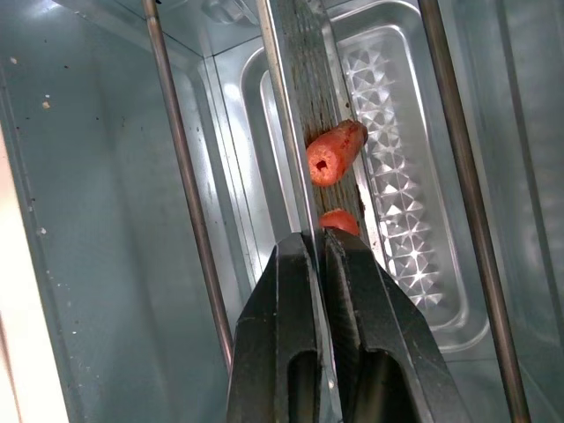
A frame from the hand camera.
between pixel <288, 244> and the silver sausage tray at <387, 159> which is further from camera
Farther: the silver sausage tray at <387, 159>
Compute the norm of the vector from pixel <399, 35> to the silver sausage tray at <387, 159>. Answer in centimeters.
I'd say 10.0 cm.
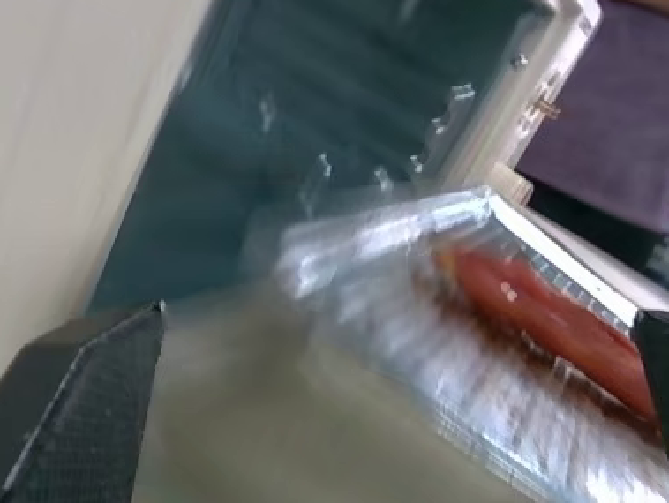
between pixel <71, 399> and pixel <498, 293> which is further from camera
Farther: pixel <498, 293>
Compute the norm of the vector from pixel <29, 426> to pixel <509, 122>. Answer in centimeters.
I'd say 38.3 cm.
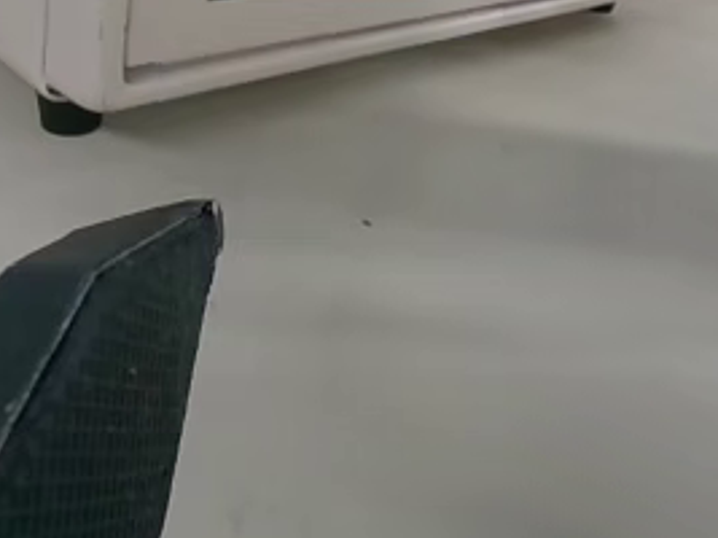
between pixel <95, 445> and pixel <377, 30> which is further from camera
Farther: pixel <377, 30>
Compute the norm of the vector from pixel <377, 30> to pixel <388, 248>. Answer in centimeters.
I'd say 9.6 cm.
